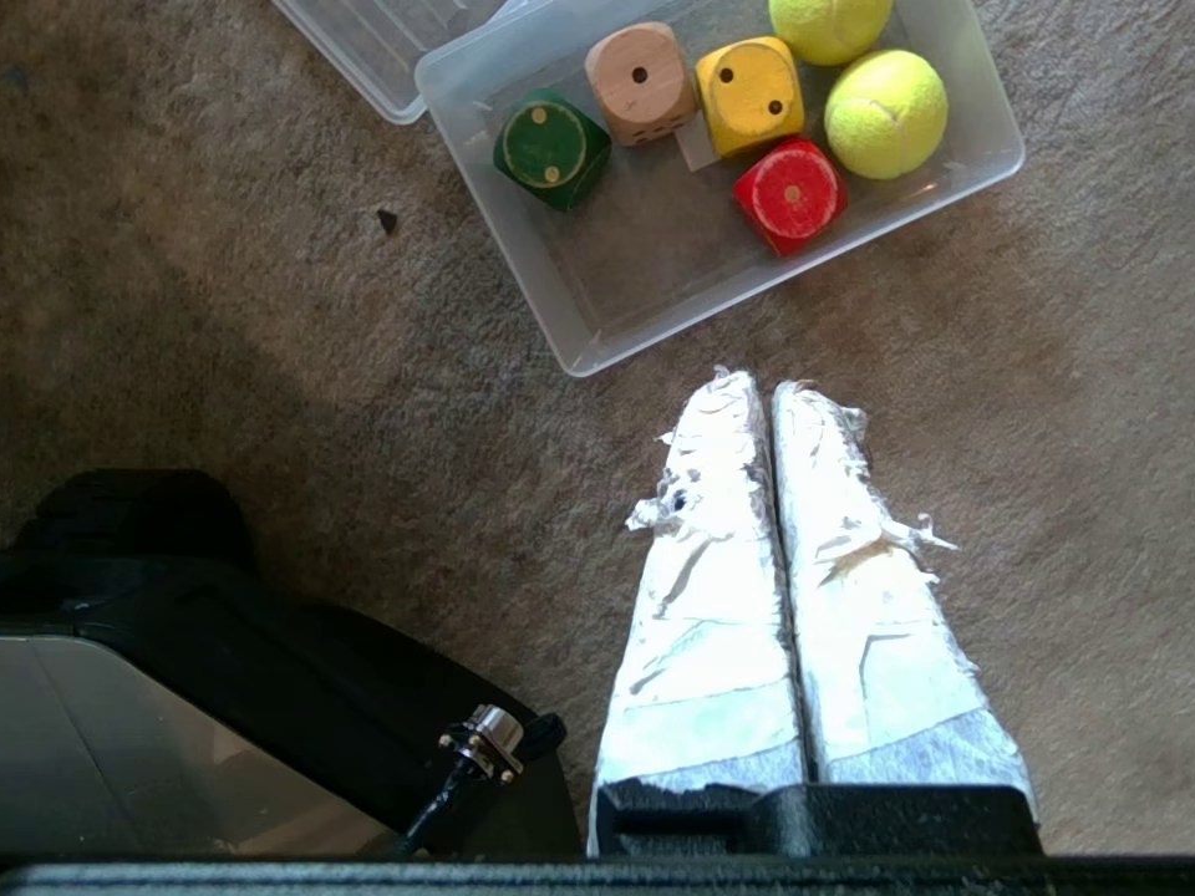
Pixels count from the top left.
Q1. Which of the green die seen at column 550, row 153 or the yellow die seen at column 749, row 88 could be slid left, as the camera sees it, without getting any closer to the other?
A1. the green die

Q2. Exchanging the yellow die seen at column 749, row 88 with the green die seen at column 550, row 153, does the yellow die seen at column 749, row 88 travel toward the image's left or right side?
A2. left

